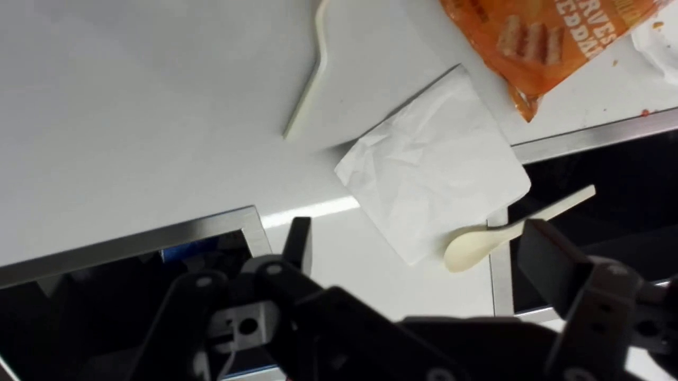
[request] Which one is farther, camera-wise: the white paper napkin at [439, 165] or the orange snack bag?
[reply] the white paper napkin
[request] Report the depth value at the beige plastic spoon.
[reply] 33.5 cm
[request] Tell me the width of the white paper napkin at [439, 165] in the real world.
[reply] 12.1 cm
